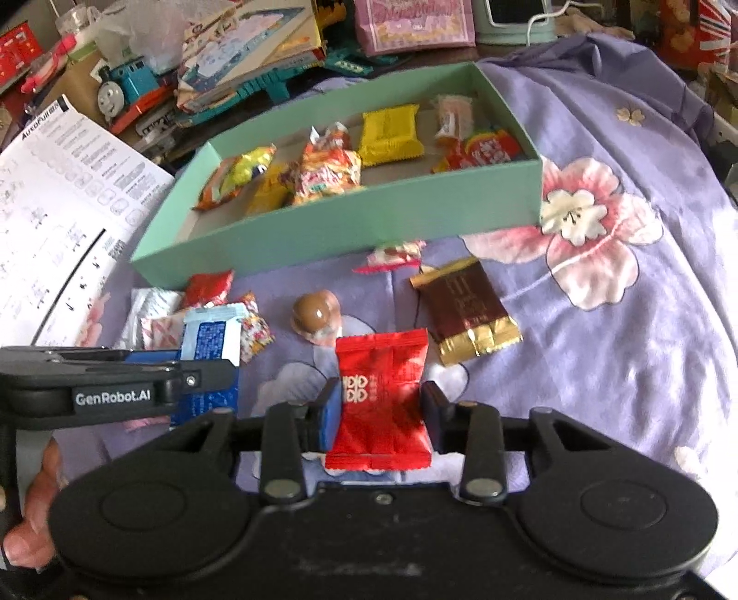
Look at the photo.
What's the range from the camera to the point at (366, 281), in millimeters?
around 247 mm
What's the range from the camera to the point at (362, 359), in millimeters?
around 150 mm
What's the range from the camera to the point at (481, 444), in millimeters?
around 71 mm
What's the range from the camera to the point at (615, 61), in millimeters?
around 323 mm
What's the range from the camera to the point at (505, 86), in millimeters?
around 356 mm
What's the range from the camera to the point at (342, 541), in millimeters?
around 43 mm
